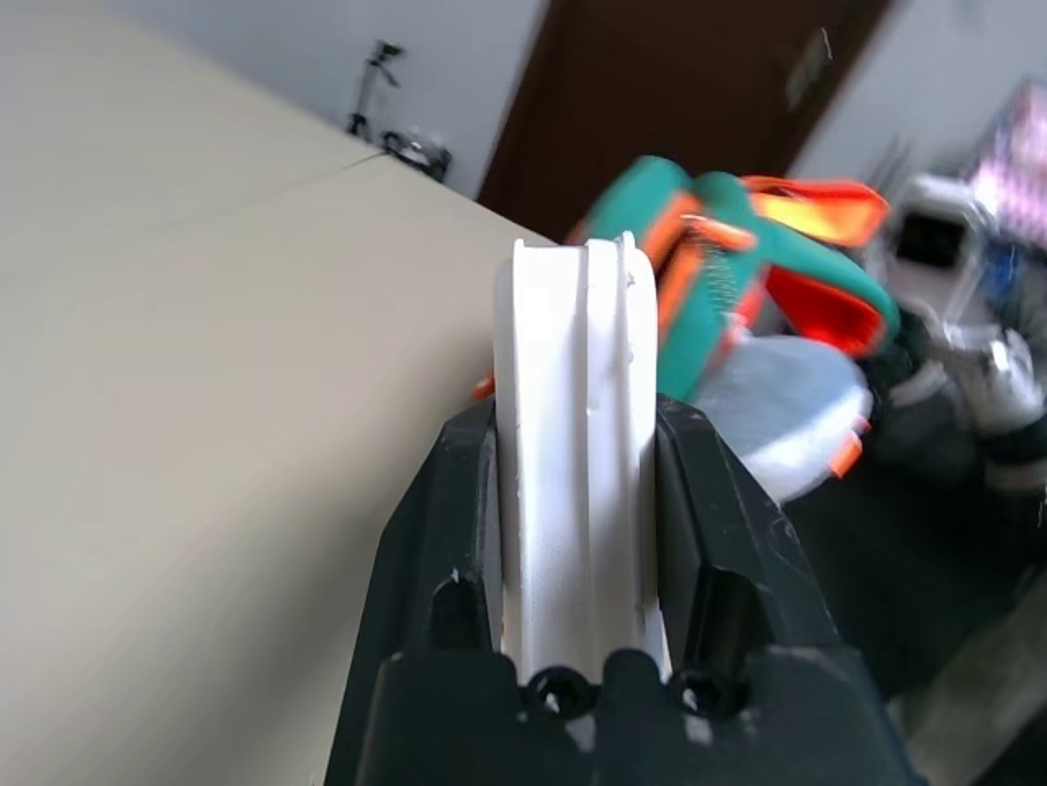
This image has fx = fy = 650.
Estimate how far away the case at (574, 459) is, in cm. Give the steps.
Actual size ≈ 2.6 cm
Edge pixels: (501, 462), (652, 457)
Size in pixels = sqrt((652 - 501)^2 + (462 - 457)^2) = 151 px
Distance from the camera = focal length * actual size / size in pixels = 650 * 2.6 / 151 = 11.2 cm
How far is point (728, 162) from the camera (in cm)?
218.9
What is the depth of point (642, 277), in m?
0.114
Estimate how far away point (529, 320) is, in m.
0.111
